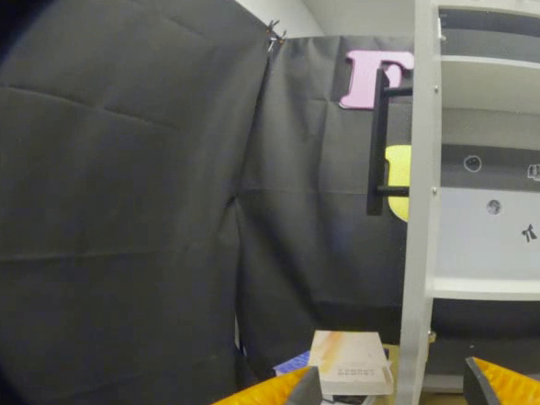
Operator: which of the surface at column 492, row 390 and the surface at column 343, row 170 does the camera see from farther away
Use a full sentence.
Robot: Between the surface at column 492, row 390 and the surface at column 343, row 170, the greater distance from the camera belongs to the surface at column 343, row 170.
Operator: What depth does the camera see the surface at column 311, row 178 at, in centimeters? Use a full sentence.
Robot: The depth of the surface at column 311, row 178 is 92.2 cm.
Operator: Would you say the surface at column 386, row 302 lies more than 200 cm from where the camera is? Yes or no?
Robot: No
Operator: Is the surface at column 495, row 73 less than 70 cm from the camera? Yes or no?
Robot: Yes
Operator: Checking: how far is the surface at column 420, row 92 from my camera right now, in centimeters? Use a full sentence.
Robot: The estimated depth of the surface at column 420, row 92 from the camera is 19.9 cm.
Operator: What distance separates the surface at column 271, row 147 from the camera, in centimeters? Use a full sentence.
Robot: From the viewpoint of this photo, the surface at column 271, row 147 is 98.9 cm away.
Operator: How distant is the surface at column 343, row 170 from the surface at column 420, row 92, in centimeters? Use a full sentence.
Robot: In the real scene, the surface at column 420, row 92 and the surface at column 343, row 170 are separated by 69.0 cm, point to point.
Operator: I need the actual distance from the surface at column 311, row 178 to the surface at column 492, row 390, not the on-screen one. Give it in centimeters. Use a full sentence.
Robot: The surface at column 311, row 178 and the surface at column 492, row 390 are 87.1 cm apart.
